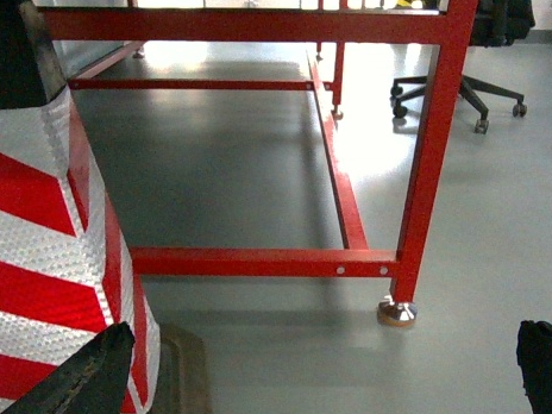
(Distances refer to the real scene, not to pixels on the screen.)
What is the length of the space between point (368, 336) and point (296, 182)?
0.723 m

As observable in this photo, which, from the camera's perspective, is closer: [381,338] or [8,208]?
[8,208]

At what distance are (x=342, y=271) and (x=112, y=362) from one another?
32.83 inches

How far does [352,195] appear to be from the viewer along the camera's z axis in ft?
3.752

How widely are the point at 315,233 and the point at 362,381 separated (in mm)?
501

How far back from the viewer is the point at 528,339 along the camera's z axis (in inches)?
3.83

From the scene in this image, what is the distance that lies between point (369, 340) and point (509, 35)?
5.037 ft

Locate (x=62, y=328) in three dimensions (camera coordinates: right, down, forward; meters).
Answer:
(-0.251, 0.144, 0.556)

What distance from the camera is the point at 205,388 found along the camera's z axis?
2.551ft

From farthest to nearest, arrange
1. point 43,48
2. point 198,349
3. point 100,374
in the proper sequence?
1. point 198,349
2. point 43,48
3. point 100,374

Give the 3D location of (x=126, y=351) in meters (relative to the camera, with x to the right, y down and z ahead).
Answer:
(-0.030, 0.029, 0.095)

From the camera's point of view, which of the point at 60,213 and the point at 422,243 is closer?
the point at 60,213

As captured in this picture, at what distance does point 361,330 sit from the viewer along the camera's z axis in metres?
0.939

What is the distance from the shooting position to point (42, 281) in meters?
0.530

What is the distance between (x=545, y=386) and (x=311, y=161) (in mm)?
1641

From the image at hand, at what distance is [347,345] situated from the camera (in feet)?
2.956

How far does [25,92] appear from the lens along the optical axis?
1.517 feet

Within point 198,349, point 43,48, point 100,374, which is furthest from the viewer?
point 198,349

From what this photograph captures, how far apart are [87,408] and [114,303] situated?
0.536m

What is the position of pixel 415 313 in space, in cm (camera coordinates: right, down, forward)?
(28.6, 21.9, 96.4)

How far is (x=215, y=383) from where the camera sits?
32.06 inches

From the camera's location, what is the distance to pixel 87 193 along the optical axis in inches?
21.55

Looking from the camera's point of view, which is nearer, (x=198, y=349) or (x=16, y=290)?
(x=16, y=290)
